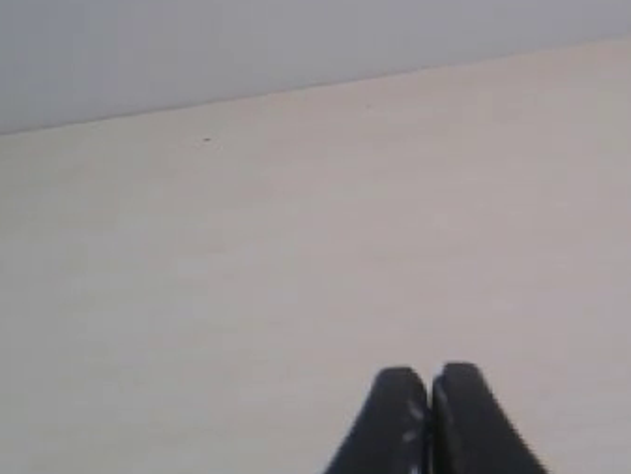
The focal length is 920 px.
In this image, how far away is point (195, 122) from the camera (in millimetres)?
660

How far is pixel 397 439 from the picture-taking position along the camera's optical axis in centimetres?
9.7

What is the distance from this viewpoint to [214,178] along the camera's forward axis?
588 millimetres

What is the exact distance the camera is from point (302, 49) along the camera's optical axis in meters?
0.67

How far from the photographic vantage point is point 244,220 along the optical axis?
1.777 ft

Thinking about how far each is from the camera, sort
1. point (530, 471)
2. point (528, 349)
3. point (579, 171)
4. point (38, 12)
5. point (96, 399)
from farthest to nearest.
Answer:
point (38, 12)
point (579, 171)
point (96, 399)
point (528, 349)
point (530, 471)

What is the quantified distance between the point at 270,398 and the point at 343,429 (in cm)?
4.1

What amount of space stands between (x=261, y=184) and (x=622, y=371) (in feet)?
0.87

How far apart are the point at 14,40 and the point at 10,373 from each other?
0.993 feet

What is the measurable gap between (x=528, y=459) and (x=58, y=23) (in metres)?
0.64

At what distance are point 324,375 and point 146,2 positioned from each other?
0.35m

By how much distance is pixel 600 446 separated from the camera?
353 mm

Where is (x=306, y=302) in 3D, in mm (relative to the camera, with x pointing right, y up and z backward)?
(-4, -33, -466)

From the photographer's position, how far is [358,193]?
538 mm

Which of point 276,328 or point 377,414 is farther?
point 276,328

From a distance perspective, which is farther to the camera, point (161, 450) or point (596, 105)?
point (596, 105)

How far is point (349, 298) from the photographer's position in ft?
1.51

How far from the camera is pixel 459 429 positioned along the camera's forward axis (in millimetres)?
98

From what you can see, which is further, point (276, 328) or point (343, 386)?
point (276, 328)

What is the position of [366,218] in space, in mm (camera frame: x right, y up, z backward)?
(28, 10, -517)

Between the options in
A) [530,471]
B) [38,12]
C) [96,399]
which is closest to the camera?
[530,471]

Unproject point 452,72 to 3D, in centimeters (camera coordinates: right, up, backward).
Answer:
(9.7, 11.7, -64.6)

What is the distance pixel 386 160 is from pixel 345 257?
98mm
